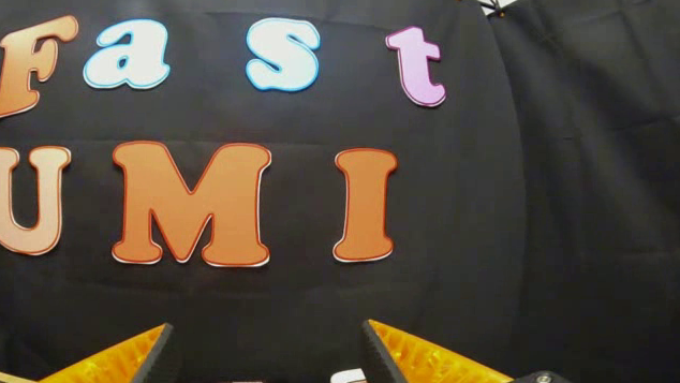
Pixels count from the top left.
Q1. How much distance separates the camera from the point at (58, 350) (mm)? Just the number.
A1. 557

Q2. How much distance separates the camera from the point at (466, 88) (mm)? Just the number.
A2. 968

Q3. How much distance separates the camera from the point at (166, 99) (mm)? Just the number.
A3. 690

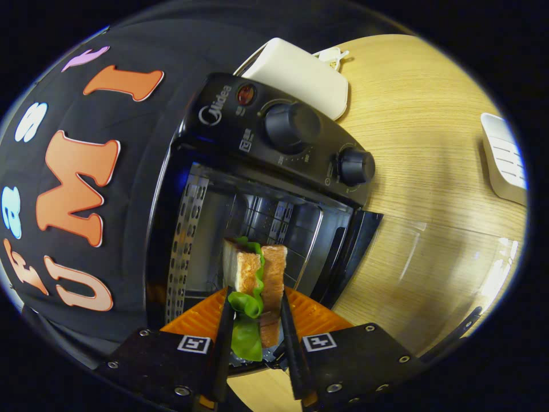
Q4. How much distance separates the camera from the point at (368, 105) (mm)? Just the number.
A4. 208

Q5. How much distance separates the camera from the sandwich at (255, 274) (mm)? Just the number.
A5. 115

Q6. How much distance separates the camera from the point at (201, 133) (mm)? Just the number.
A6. 79

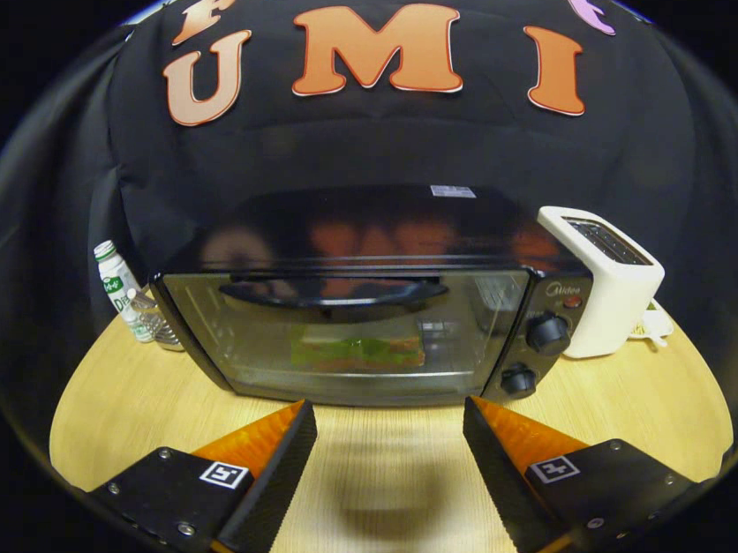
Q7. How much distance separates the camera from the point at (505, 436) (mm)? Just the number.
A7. 91

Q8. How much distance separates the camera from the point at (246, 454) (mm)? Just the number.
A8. 83

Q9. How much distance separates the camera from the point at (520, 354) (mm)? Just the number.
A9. 191

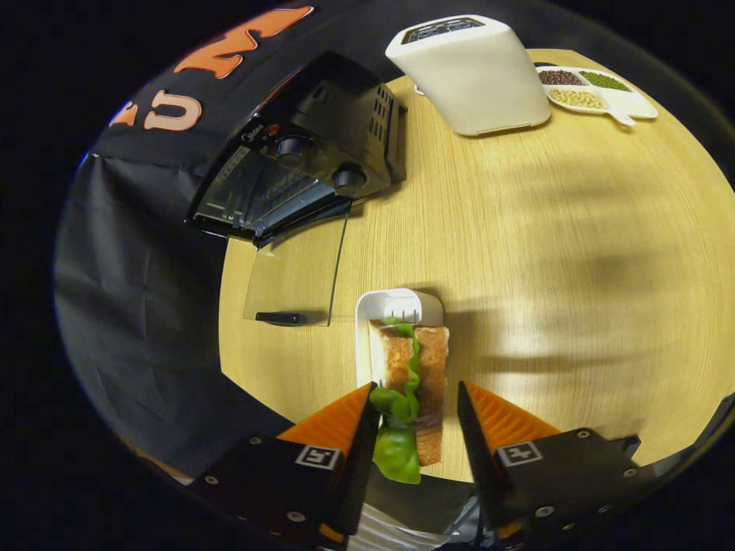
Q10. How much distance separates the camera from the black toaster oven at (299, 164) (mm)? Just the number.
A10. 209

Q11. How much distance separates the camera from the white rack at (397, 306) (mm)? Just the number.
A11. 238

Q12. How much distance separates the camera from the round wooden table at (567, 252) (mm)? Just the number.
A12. 157

